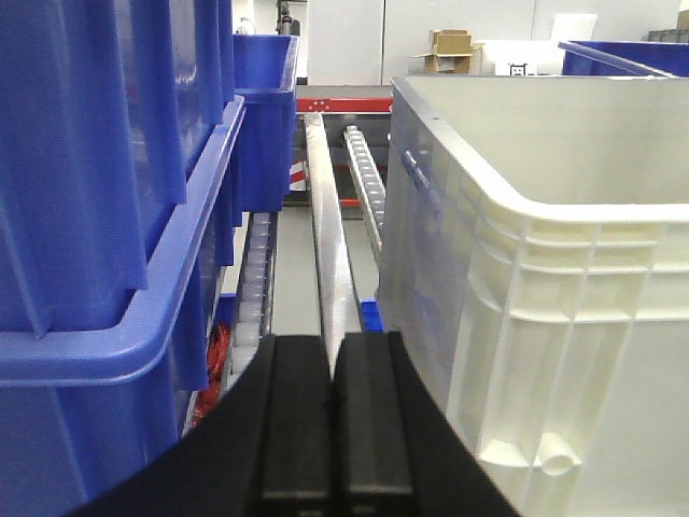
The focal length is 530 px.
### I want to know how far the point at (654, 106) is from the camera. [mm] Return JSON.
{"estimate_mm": 478}

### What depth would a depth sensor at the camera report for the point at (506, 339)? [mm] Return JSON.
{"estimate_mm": 245}

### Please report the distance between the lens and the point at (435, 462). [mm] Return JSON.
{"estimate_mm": 75}

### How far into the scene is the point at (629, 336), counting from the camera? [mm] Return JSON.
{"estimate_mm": 240}

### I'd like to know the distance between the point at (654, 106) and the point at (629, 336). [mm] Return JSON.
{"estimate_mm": 326}

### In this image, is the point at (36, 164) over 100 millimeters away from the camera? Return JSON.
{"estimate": true}

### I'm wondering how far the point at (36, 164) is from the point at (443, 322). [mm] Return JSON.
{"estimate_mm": 223}

